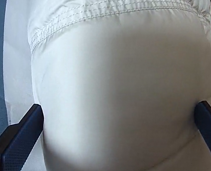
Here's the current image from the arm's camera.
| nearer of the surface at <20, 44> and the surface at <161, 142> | the surface at <161, 142> |
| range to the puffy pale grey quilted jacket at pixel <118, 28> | 8.9 cm |
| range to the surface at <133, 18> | 9.1 cm |
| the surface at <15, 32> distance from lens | 13.1 cm |
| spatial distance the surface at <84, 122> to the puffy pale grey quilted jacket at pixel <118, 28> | 5.2 cm |
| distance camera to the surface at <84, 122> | 8.9 cm |
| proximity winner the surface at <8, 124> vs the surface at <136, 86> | the surface at <136, 86> |
